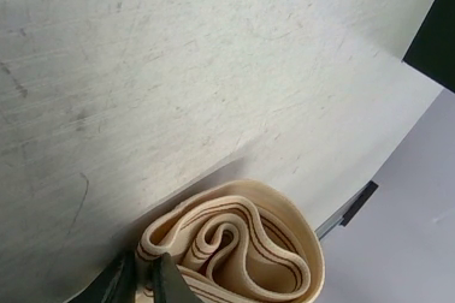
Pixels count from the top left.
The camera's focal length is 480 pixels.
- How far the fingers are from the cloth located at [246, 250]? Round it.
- Looks like 3 cm.
